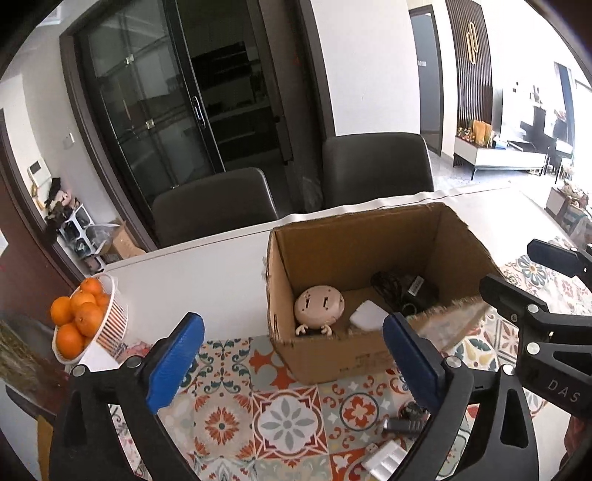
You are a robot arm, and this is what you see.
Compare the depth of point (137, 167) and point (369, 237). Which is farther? point (137, 167)
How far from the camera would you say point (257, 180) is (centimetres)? 55.6
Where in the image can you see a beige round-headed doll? (318, 307)
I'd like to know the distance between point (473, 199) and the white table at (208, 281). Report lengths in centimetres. 71.5
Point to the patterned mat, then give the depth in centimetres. (288, 414), 24.1 cm
